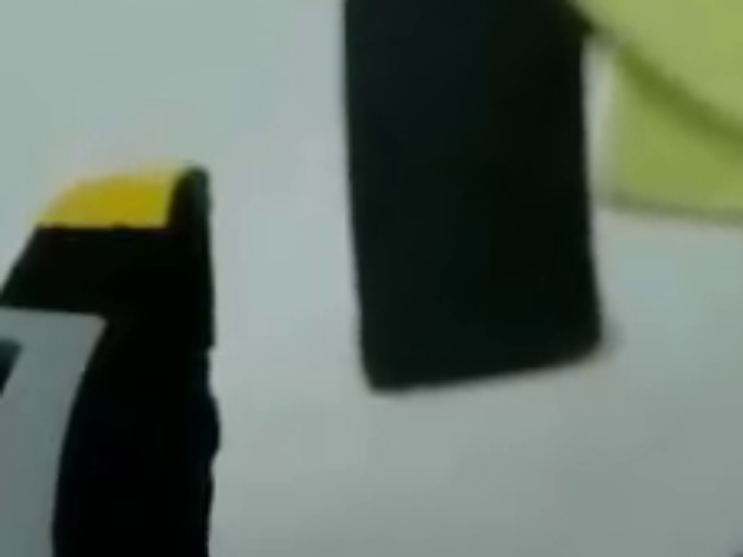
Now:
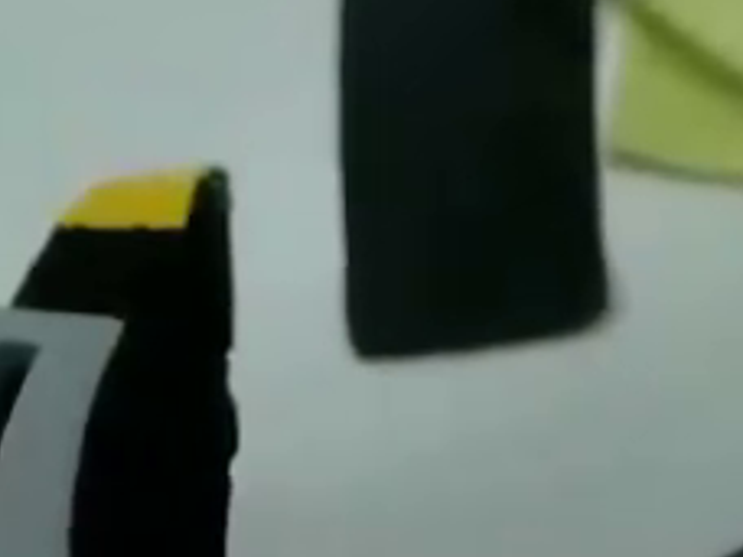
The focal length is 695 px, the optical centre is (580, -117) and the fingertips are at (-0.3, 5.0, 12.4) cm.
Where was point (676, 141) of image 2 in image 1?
[664, 181]
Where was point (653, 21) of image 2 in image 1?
[641, 66]
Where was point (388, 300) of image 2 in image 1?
[396, 335]
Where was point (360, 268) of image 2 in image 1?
[370, 305]
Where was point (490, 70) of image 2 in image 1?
[485, 116]
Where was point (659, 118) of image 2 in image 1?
[648, 160]
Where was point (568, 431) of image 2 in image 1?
[567, 454]
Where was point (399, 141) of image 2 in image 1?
[401, 185]
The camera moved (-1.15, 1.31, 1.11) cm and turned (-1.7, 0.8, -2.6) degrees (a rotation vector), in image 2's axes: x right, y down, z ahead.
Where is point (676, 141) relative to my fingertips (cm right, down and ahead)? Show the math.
Same point in image 1: (664, 181)
Lens distortion: noticeable, but triangulation still works here
Without the rotation = (664, 181) rotated by (1.7, -0.8, 2.6) degrees = (640, 160)
Shift in x = 640 - 676 = -36 px
Pixels from centre = 640 - 580 = 60 px
Depth = (focal length * move right - pixels from centre * move ahead) / shift = (695 * (-1.15) - 60 * 1.11) / (-36) = (-799.25 - 66.6) / (-36) = -865.85 / (-36) = 24.1 cm
Right of the camera ≈ 3.5 cm
Down from the camera ≈ 9.5 cm
Offset = (right, down, depth) - fingertips = (3.5, 9.5, 24.1) - (-0.3, 5.0, 12.4) = (3.8, 4.5, 11.7) cm
Would closing now pinch that exact spot? no
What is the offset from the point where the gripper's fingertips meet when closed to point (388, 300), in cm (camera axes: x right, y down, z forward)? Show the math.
Same point in image 1: (396, 335)
Lens distortion: too large to triangulate
Estimated depth ≈ 19.3 cm
Right of the camera ≈ -6.4 cm
Down from the camera ≈ 13.8 cm
Offset = (right, down, depth) - fingertips = (-6.4, 13.8, 19.3) - (-0.3, 5.0, 12.4) = (-6.1, 8.8, 6.9) cm
Would closing now pinch that exact spot? no
